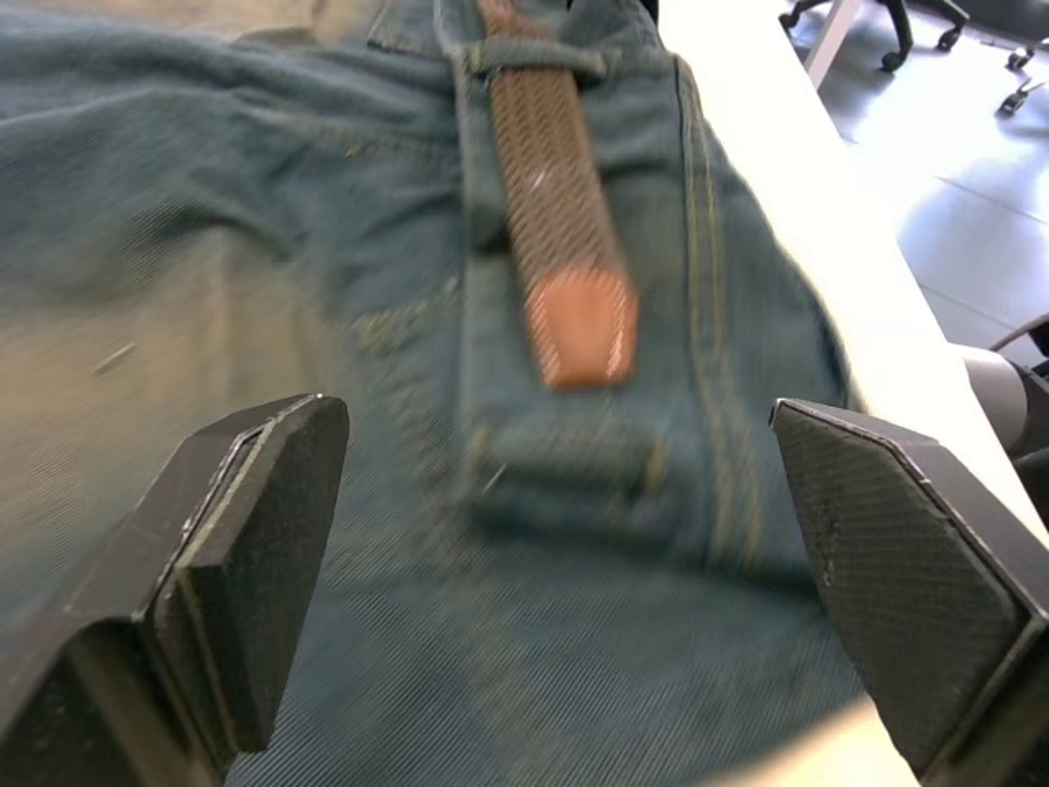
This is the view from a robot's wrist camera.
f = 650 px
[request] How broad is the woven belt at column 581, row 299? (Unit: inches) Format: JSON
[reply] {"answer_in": 1.3}
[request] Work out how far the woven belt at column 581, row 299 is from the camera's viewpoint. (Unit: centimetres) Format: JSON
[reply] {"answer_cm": 19.2}
